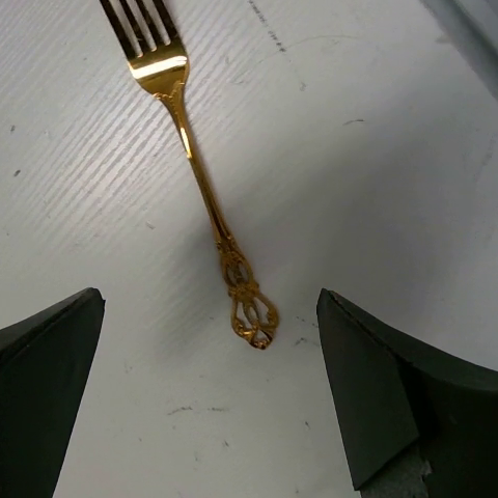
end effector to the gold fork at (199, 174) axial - 7.5 cm
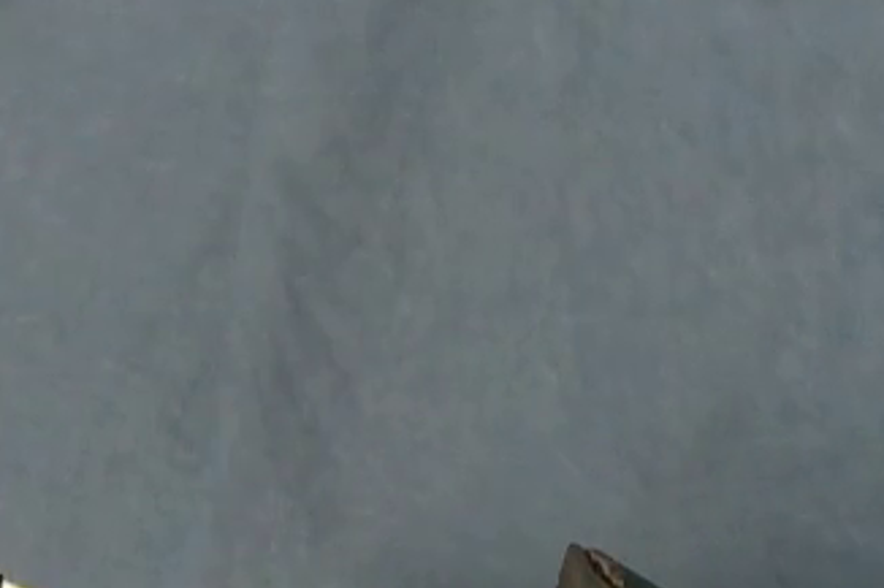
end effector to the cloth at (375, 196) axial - 18.3 cm
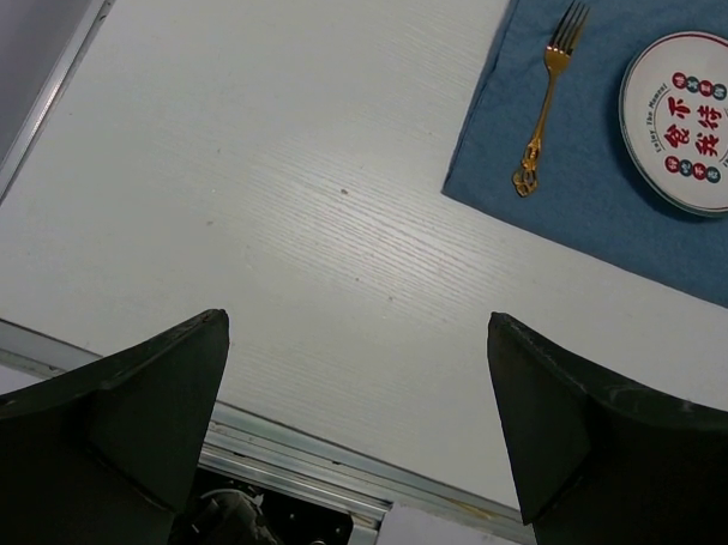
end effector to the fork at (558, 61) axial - 38.3 cm
